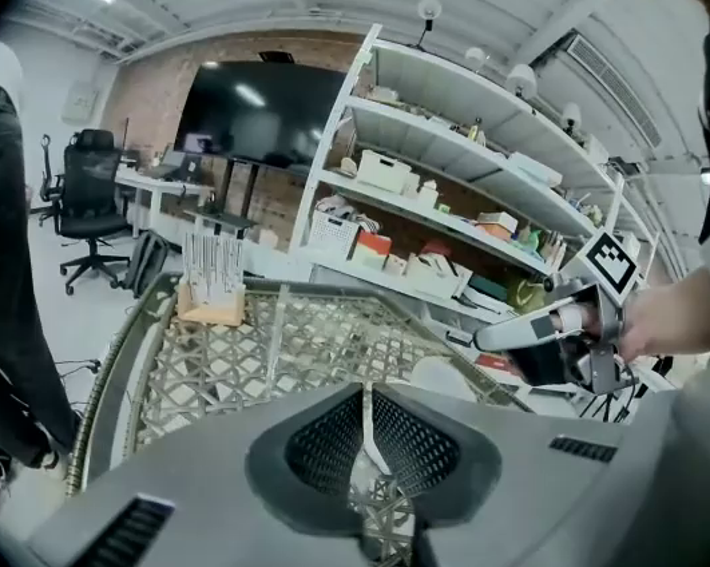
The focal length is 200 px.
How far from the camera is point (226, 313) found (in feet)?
1.019

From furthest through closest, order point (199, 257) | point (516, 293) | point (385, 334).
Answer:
point (516, 293) → point (385, 334) → point (199, 257)

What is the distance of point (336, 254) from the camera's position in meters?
1.108

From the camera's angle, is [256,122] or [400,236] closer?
[256,122]

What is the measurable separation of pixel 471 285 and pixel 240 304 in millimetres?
1345

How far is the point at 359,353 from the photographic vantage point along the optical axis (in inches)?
14.55

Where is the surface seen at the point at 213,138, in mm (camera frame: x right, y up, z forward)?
(-1007, 1000, 1080)

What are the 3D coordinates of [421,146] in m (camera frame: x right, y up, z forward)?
(0.407, 0.873, 1.084)

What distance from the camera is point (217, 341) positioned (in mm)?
279

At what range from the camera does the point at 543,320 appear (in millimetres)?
136

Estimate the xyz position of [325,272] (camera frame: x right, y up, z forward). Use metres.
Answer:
(-0.253, 0.097, 1.720)

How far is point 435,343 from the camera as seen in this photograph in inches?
18.66

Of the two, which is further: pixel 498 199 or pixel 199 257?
pixel 498 199

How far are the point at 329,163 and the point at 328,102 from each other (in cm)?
55.2

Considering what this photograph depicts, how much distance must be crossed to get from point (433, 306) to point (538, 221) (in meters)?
1.295

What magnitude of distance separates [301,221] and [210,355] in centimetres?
90.2

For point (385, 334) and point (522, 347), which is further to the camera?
point (385, 334)

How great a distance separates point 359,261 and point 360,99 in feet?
2.831

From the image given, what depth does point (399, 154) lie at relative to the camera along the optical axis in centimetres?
138.7

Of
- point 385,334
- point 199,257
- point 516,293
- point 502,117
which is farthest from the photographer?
point 516,293

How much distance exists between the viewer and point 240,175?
1.624m

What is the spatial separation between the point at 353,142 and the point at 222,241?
1552 mm

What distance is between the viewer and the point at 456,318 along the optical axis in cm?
137.2
